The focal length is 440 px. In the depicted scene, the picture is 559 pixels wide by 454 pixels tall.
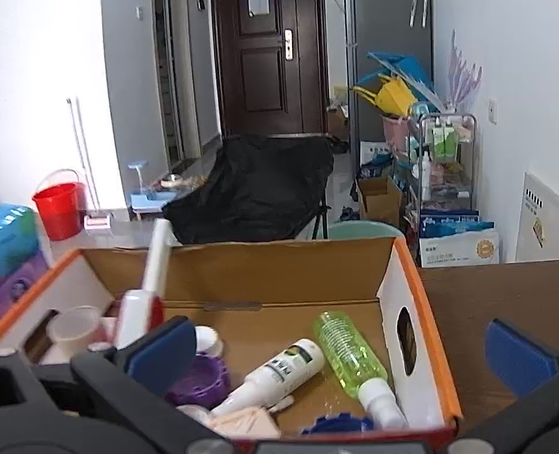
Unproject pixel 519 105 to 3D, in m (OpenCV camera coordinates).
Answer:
(0.787, -0.408, 1.284)

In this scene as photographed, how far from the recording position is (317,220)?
164.2 centimetres

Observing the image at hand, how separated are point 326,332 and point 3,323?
0.883 feet

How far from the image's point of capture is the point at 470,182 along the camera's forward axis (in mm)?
1830

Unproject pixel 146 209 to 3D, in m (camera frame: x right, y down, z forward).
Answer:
(-0.859, -0.110, 2.781)

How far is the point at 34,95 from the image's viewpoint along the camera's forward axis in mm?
2553

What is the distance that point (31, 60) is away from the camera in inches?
96.74

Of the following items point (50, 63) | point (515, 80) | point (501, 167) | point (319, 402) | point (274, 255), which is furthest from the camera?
point (50, 63)

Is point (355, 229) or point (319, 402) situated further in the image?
point (355, 229)

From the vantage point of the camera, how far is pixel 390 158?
8.621 ft

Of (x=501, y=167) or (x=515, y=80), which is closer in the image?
(x=515, y=80)

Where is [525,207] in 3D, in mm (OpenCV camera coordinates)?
(773, -60, 1255)

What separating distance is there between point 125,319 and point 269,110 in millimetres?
4534

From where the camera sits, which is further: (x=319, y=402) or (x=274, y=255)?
(x=274, y=255)

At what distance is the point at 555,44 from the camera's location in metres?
0.966

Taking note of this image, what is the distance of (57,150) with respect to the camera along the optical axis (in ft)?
8.805

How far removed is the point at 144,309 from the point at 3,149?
3.166 m

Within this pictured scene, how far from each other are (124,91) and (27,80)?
71.1cm

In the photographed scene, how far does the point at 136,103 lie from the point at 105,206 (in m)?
0.746

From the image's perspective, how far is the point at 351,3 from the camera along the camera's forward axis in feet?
8.450

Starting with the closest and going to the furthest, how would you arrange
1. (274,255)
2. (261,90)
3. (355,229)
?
(274,255) → (355,229) → (261,90)

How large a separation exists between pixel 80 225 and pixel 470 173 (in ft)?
7.891

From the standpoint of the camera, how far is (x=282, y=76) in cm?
447.8
